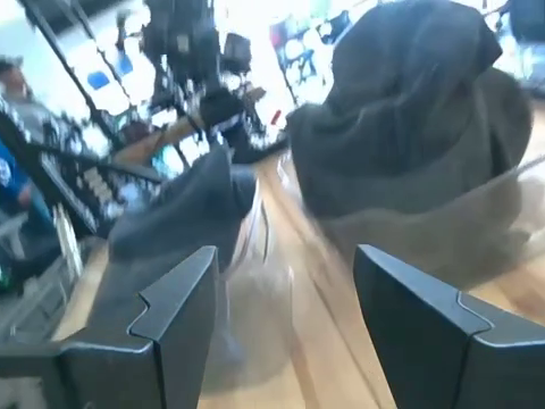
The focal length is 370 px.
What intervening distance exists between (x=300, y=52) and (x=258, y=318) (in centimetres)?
340.7

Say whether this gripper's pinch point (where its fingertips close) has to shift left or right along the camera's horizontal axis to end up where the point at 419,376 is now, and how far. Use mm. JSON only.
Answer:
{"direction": "right", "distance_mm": 23}

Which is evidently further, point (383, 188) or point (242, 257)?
point (242, 257)

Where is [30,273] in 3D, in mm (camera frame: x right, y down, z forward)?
(-538, 152, 793)

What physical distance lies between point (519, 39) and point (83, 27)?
3468mm

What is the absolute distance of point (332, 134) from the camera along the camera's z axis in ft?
0.931

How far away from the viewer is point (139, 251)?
1.087 feet

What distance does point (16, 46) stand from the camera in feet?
9.040

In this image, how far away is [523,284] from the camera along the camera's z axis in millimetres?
271

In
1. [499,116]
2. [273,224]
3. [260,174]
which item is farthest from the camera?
[260,174]

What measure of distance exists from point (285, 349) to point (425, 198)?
0.551 feet

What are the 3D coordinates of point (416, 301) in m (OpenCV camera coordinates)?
(0.029, 0.019, 0.074)

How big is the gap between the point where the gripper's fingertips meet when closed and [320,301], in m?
0.249

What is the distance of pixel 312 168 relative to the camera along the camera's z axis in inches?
11.89

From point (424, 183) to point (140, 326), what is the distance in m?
0.250

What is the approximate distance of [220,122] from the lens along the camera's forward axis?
0.677 m

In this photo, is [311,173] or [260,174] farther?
[260,174]

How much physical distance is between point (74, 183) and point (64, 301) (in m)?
0.261

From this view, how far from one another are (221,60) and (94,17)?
9.900ft

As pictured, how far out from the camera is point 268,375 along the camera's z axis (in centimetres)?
29.8

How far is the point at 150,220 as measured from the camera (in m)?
0.329

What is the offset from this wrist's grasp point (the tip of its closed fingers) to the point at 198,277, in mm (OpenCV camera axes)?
(-23, -3, -28)

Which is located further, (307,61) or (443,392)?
(307,61)

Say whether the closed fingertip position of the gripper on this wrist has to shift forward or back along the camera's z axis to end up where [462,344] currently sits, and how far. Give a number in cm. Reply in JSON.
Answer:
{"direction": "back", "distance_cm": 4.8}

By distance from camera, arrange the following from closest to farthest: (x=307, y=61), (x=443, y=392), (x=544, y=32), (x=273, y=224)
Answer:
(x=443, y=392), (x=273, y=224), (x=544, y=32), (x=307, y=61)

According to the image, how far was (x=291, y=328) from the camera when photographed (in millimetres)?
330

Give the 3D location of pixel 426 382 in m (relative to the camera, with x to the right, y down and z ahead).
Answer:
(0.030, 0.034, 0.072)
